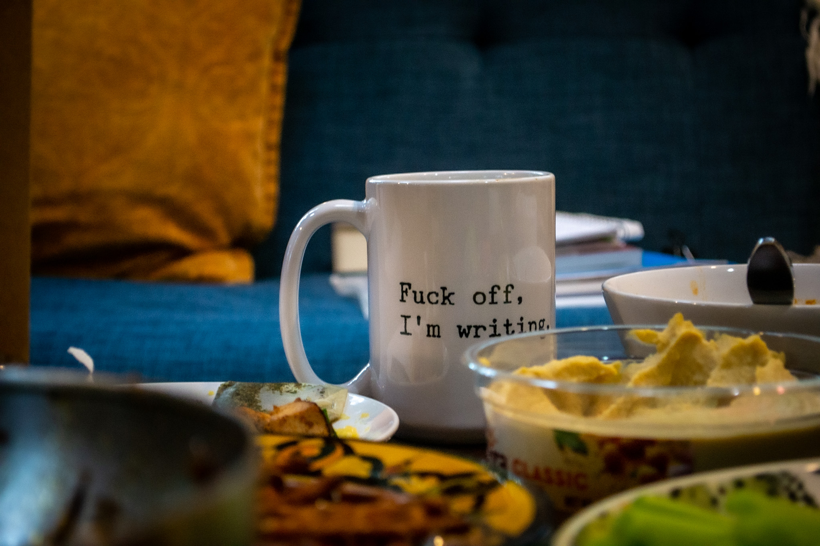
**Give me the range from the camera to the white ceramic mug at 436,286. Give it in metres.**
0.562 metres.

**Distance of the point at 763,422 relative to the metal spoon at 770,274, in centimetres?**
14.3 centimetres.

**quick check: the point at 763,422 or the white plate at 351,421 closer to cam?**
The point at 763,422.

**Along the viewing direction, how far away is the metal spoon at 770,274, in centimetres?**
56.3 centimetres.

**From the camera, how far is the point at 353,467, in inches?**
17.4 inches.

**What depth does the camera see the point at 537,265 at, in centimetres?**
57.2 centimetres.

